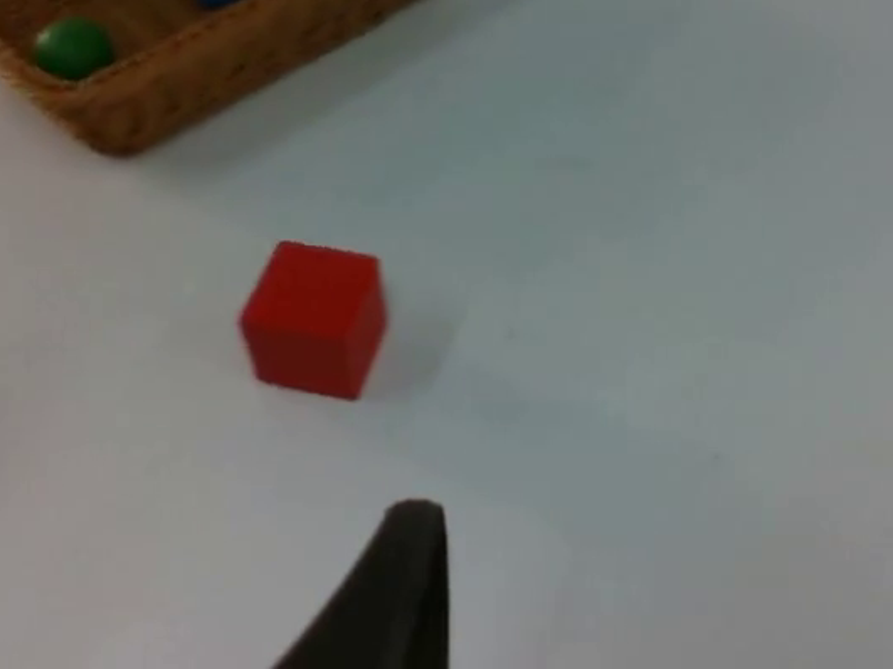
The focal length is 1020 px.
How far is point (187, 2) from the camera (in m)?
0.66
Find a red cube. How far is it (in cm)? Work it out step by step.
Location: (311, 323)
Edge pixels: (299, 389), (327, 249)
Size in pixels = √((327 − 299)² + (389 − 249)²) = 143 px
True size ≈ 6.5 cm
Depth = focal length × true size / size in pixels = 1020 × 6.5 / 143 = 46.4 cm
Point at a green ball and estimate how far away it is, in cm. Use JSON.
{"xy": [73, 47], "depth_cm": 56.1}
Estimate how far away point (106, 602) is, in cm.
40.6
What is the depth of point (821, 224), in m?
0.53
